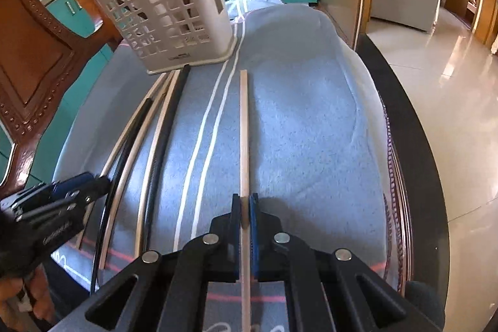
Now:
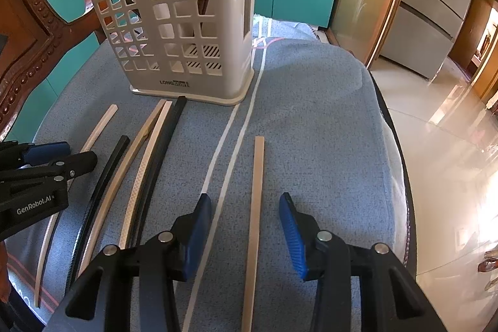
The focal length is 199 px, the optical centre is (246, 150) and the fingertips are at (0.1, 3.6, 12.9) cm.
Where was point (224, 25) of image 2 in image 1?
[201, 7]
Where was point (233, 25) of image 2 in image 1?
[207, 5]
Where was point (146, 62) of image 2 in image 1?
[156, 47]
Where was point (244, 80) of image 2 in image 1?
[230, 43]
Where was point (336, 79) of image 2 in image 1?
[298, 26]
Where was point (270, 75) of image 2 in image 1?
[249, 36]
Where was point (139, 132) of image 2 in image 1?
[158, 92]
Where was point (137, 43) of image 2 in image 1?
[147, 35]
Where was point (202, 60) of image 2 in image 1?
[194, 34]
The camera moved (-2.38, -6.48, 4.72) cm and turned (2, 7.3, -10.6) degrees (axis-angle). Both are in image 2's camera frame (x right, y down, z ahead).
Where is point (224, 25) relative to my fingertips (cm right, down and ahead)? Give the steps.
Match in image 1: (201, 7)
Lens distortion: too large to triangulate
Estimated depth: about 11.1 cm
Right of the camera: about -1.4 cm
Down from the camera: about -8.2 cm
Offset = (right, down, depth) - fingertips = (-1.4, -8.2, 11.1) - (0.1, 3.6, 12.9) = (-1.5, -11.8, -1.8) cm
If I closed now, would that point be between the fingertips? no
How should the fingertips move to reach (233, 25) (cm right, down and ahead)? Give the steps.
Match in image 1: (207, 5)
Lens distortion: too large to triangulate
Estimated depth: about 11.4 cm
Right of the camera: about -0.8 cm
Down from the camera: about -8.4 cm
Offset = (right, down, depth) - fingertips = (-0.8, -8.4, 11.4) - (0.1, 3.6, 12.9) = (-0.9, -12.0, -1.5) cm
If I closed now, would that point be between the fingertips? no
